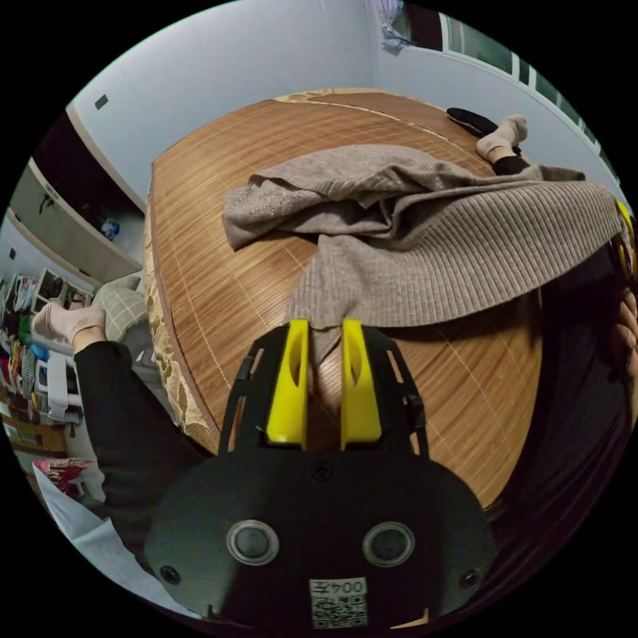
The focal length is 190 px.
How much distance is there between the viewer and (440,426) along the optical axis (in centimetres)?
17.7

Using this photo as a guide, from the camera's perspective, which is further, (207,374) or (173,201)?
(173,201)

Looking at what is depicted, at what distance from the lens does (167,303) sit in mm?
249

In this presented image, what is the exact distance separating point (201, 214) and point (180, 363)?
29.8 centimetres

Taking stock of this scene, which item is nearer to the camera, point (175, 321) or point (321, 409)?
point (321, 409)

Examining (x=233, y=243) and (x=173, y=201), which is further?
(x=173, y=201)

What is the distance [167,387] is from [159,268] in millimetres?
224

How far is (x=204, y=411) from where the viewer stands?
20.1cm

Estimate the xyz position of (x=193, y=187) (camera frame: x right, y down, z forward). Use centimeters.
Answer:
(-35.2, -37.5, 35.9)

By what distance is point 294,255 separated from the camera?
25.3cm

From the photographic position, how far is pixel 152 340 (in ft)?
0.84

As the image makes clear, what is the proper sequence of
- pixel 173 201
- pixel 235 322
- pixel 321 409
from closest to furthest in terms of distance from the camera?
pixel 321 409 → pixel 235 322 → pixel 173 201

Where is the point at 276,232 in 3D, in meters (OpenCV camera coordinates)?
(-0.069, -0.144, 0.268)

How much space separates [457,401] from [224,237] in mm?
421

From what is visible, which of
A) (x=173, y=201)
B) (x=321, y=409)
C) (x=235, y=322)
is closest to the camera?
(x=321, y=409)

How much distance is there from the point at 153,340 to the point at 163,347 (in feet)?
0.15

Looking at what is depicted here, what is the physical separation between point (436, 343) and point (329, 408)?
14.8 centimetres

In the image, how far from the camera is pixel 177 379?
0.22 m

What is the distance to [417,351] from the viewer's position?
0.667ft

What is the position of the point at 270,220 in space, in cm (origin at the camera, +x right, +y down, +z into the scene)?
(-7.0, -14.6, 23.5)

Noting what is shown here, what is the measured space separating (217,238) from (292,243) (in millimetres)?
140

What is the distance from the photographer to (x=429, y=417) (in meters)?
0.18
